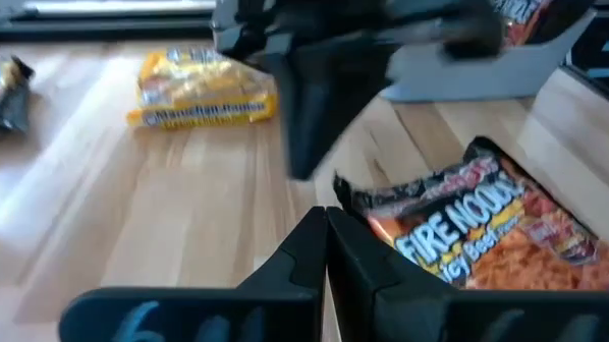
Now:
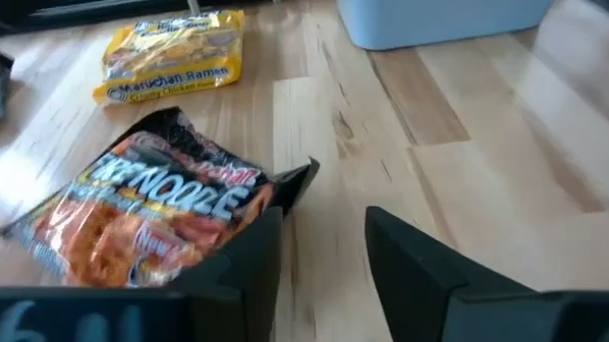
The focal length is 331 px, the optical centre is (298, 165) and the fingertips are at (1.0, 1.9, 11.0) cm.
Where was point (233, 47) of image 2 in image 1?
[271, 85]
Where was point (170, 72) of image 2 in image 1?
[207, 103]
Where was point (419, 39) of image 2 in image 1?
[438, 95]
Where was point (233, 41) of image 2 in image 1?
[270, 79]
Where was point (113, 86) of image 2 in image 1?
[150, 111]
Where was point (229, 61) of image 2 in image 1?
[268, 98]
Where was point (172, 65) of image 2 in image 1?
[212, 97]
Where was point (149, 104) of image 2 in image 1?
[183, 132]
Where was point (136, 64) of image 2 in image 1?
[175, 92]
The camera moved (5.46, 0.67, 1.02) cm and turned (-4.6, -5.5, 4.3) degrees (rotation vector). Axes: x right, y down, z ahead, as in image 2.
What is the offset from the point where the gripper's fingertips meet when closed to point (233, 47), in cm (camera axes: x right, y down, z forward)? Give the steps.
Same point in image 1: (271, 85)
Lens distortion: small
With the camera's turn undone = (271, 85) rotated by (4.6, 5.5, -4.3) degrees = (296, 58)
Disparity in x = 296 - 233 = 63 px
Pixels from centre = 296 - 298 = -2 px
Depth = (focal length * move right - pixels from centre * move ahead) / disparity = (331 * 5.46 - (-2) * 1.02) / 63 = (1807.26 - (-2.04)) / 63 = 1809.3 / 63 = 28.7 cm
Right of the camera = (x - centre x) * depth / focal length = (233 - 298) * 28.7 / 331 = -5.6 cm
Down from the camera = (y - centre y) * depth / focal length = (47 - 165) * 28.7 / 331 = -10.2 cm
Offset = (right, down, depth) - fingertips = (-5.6, -10.2, 28.7) - (1.0, 1.9, 11.0) = (-6.6, -12.1, 17.7) cm
If I closed now, would that point be between the fingertips? no
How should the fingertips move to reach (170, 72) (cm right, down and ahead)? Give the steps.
Same point in image 1: (207, 103)
Lens distortion: small
With the camera's turn undone = (207, 103) rotated by (4.6, 5.5, -4.3) degrees = (234, 83)
Disparity in x = 234 - 170 = 64 px
Pixels from centre = 234 - 298 = -64 px
Depth = (focal length * move right - pixels from centre * move ahead) / disparity = (331 * 5.46 - (-64) * 1.02) / 64 = (1807.26 - (-65.28)) / 64 = 1872.54 / 64 = 29.3 cm
Right of the camera = (x - centre x) * depth / focal length = (170 - 298) * 29.3 / 331 = -11.3 cm
Down from the camera = (y - centre y) * depth / focal length = (72 - 165) * 29.3 / 331 = -8.2 cm
Offset = (right, down, depth) - fingertips = (-11.3, -8.2, 29.3) - (1.0, 1.9, 11.0) = (-12.3, -10.1, 18.3) cm
If I closed now, would that point be between the fingertips? no
